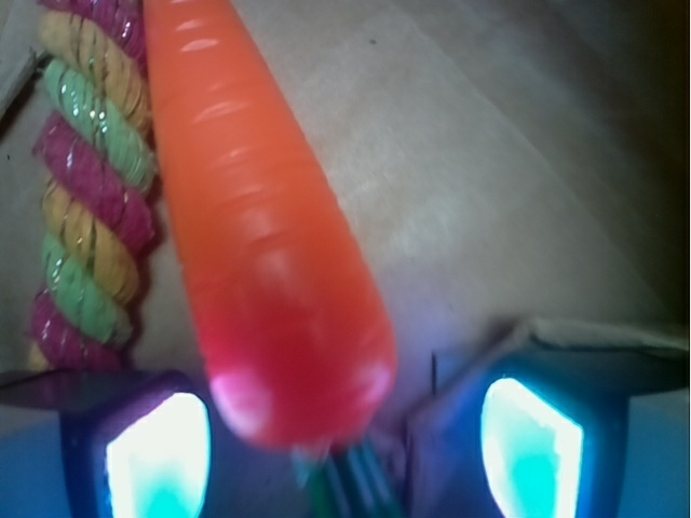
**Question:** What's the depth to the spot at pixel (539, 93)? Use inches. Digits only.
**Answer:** 3.1

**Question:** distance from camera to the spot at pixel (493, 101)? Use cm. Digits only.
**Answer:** 7.8

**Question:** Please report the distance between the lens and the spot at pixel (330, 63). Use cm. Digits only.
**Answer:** 7.5

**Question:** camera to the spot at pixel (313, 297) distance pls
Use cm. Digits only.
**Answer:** 5.4

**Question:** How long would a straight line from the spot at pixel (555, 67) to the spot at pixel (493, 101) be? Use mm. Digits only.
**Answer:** 19

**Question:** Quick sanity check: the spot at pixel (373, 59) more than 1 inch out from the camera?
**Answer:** Yes.

